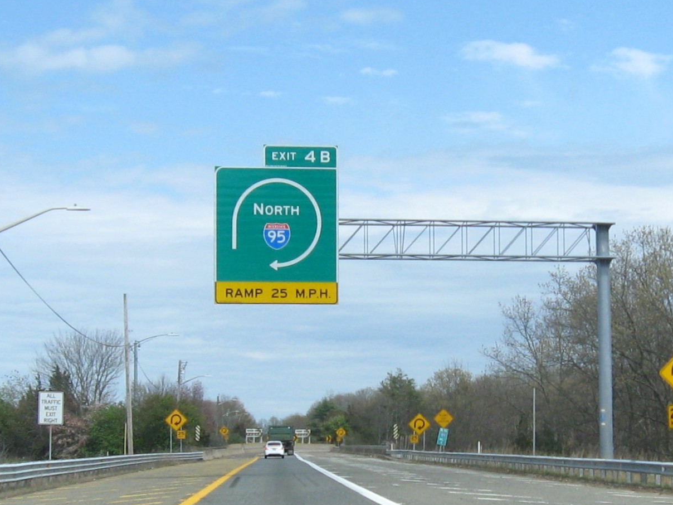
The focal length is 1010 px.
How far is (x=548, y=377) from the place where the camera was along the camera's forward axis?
2506 inches

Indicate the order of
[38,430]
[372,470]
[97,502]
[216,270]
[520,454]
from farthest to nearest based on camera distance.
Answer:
1. [38,430]
2. [520,454]
3. [372,470]
4. [216,270]
5. [97,502]

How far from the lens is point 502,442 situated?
72.3 m

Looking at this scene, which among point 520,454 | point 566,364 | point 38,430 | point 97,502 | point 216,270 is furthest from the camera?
point 38,430

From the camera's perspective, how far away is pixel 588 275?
2039 inches

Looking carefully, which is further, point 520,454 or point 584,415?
point 584,415

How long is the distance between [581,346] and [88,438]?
42635 millimetres

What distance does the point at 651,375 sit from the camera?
49871 mm

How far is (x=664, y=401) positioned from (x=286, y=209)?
27.7 m

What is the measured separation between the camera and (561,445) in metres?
55.0

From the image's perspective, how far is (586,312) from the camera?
168 feet

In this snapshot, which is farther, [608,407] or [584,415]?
[584,415]

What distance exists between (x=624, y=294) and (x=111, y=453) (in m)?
42.3

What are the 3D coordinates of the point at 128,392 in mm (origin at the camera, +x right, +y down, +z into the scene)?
(-11270, 7561, 54747)

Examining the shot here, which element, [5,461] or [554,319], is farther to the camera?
[554,319]

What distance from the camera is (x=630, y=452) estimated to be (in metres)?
49.3

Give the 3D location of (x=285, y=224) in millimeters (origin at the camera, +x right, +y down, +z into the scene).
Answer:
(-1526, -826, 30210)

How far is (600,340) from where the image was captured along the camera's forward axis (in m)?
34.0

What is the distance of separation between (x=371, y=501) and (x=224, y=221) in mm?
13305

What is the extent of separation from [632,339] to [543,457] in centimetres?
1604

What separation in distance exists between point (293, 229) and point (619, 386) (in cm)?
2910

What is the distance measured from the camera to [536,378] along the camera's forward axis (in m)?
64.2

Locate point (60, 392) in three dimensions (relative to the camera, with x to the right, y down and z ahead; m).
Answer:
(-9.56, 4.83, 35.04)
